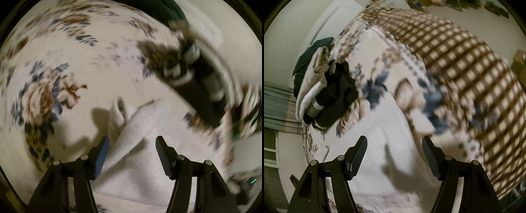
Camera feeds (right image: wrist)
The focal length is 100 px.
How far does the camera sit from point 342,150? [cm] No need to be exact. 33 cm
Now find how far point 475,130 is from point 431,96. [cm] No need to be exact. 11 cm
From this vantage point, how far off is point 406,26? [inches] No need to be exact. 10 in
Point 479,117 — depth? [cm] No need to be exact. 14 cm
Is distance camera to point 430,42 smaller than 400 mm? yes
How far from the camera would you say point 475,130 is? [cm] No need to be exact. 14 cm
